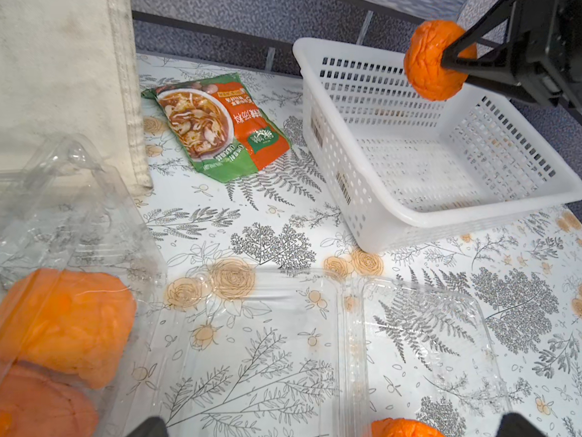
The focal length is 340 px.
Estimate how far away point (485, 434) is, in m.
0.305
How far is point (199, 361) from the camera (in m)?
0.254
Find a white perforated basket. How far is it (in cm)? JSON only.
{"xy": [432, 170], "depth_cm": 52.0}
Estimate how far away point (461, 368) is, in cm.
33.6
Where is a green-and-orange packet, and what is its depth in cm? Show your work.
Position in the image: (231, 141)
Edges: (189, 81), (254, 172)
Apparent span = √((254 − 189)² + (172 − 81)²) = 112 px
Actual span ≈ 12.9 cm
Depth = focal length × actual span / apparent span = 340 × 12.9 / 112 = 39.2 cm
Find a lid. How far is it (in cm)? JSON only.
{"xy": [429, 378], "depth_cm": 31.8}
